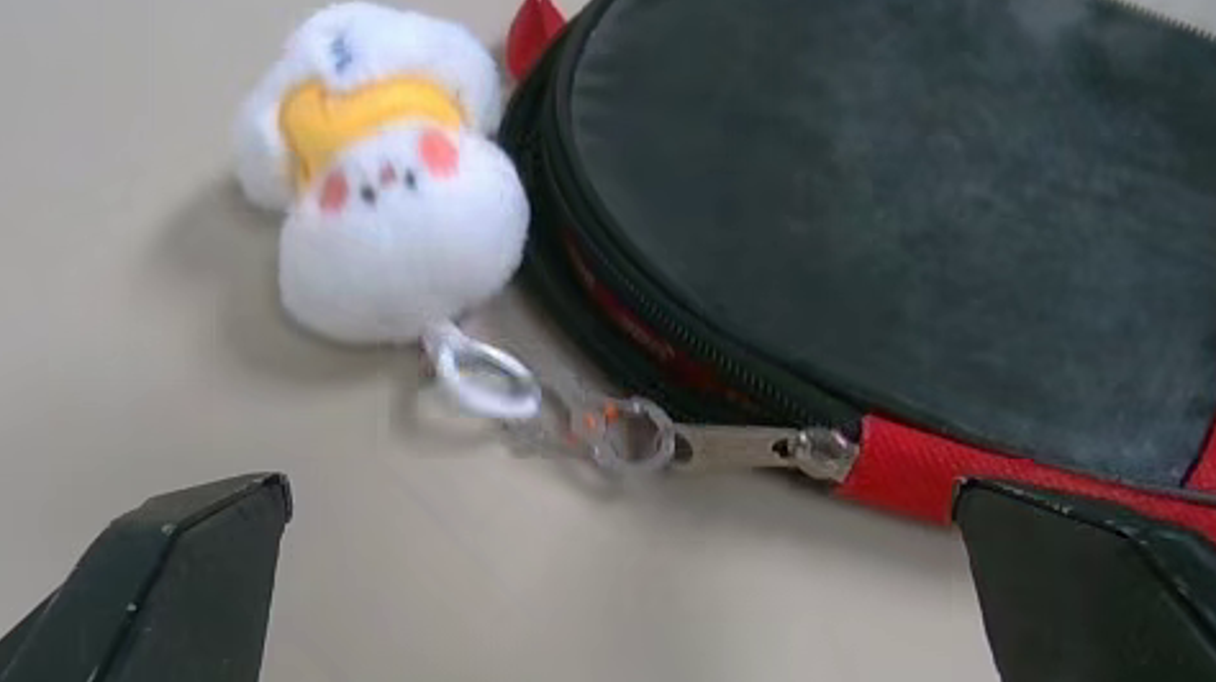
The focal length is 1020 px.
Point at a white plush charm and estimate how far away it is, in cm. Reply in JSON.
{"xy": [363, 137], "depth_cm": 17.9}
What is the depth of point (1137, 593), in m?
0.07
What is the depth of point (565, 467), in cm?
18.0
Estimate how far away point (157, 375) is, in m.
0.19
